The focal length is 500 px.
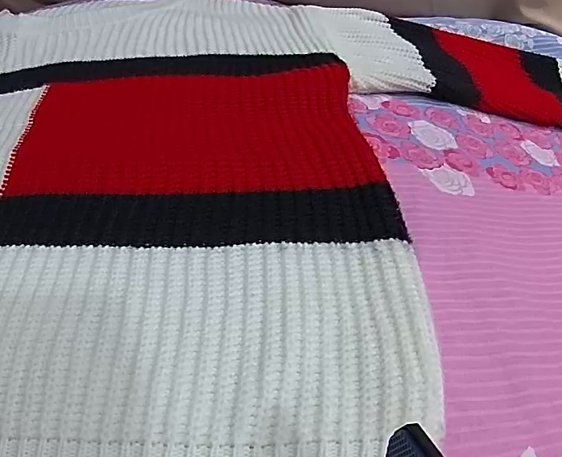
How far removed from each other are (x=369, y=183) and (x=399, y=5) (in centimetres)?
38.6

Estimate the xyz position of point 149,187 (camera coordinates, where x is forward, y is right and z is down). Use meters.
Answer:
(0.260, -0.070, -0.023)

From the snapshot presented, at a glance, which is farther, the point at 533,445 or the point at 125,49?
the point at 125,49

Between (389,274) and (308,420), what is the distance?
0.279 ft

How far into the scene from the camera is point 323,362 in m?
0.190

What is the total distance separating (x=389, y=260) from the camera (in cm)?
23.5

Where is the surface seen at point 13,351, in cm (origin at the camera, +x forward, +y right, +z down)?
(17.3, -10.5, 4.8)

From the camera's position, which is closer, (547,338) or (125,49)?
(547,338)

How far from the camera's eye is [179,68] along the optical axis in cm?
38.1

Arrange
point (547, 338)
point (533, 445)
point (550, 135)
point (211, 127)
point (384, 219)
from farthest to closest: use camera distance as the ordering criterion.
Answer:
point (550, 135), point (211, 127), point (384, 219), point (547, 338), point (533, 445)

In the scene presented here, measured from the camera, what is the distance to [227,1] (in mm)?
505

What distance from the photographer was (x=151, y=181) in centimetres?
26.5

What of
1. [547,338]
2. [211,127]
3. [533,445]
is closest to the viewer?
[533,445]

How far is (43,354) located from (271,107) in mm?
232

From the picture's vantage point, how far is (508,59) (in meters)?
0.475

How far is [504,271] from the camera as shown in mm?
253

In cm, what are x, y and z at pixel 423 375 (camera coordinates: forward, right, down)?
(18.8, 5.9, 5.6)

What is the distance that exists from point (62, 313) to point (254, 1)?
468 mm

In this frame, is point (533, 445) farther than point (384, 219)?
No

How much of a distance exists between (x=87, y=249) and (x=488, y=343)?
0.192 meters

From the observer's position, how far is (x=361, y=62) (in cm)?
41.3

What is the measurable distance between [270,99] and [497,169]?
171 mm

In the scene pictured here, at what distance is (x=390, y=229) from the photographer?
0.252 m
